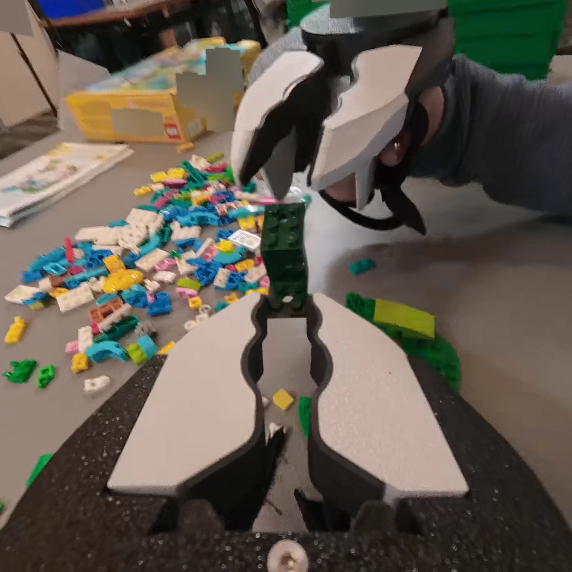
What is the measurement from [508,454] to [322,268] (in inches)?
8.06

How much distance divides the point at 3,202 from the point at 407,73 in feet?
1.459

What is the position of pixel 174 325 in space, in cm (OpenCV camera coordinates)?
(-7.7, 2.9, 23.7)

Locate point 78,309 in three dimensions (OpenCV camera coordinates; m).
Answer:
(-0.157, 0.020, 0.262)

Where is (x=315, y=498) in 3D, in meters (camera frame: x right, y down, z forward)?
(0.013, 0.096, 0.145)

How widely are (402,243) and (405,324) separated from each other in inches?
4.32

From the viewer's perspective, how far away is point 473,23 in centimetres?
38.2

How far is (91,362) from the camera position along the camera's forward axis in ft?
0.726

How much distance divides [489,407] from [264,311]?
0.128 metres

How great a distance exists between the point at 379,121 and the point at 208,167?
0.296 meters

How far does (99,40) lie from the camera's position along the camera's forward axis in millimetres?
2210

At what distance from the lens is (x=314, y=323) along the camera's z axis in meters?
0.111

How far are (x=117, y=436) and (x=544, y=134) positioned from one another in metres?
0.283

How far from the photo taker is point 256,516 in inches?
5.60

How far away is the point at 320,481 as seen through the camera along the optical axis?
70 millimetres

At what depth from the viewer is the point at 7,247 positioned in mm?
346

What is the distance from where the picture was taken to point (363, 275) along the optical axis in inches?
9.97

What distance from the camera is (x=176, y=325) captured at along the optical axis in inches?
9.38
